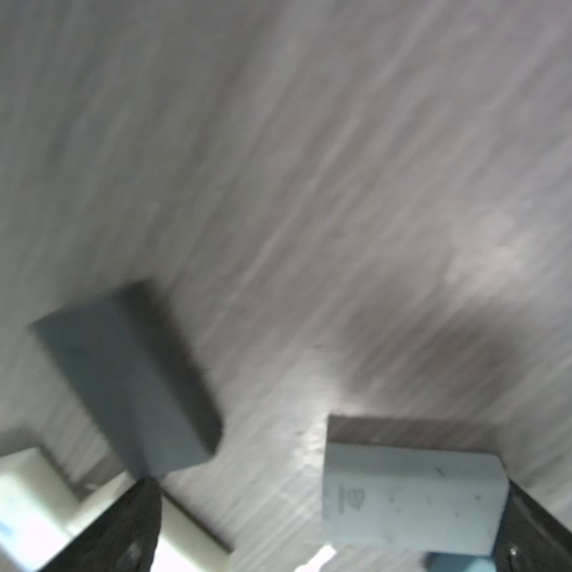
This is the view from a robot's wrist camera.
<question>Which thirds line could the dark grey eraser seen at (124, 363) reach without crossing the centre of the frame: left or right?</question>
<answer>left</answer>
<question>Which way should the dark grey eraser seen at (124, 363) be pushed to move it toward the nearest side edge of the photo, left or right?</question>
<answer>left</answer>
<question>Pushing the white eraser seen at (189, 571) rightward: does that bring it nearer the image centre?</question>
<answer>yes</answer>
